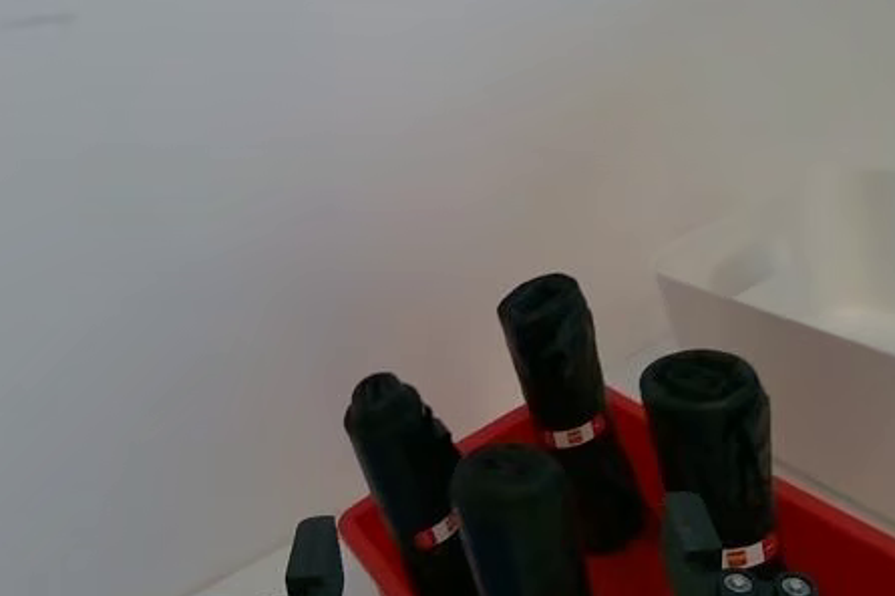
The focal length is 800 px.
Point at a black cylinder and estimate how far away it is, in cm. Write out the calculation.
Position in the image: (511, 494)
Opposite edges: (478, 586), (582, 563)
Apparent size = √((582 − 478)² + (586 − 563)²) = 107 px
Physical size ≈ 3.8 cm
Distance = focal length × physical size / apparent size = 800 × 3.8 / 107 = 28.4 cm
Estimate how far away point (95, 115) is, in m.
0.422
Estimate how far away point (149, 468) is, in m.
0.479
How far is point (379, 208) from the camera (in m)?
0.511
